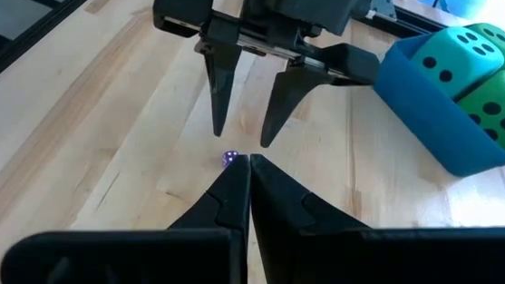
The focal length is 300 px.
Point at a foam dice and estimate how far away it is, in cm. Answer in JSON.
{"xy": [459, 58], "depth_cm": 38.5}
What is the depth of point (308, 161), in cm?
31.8
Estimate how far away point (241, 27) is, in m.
0.224
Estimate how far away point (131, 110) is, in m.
0.300
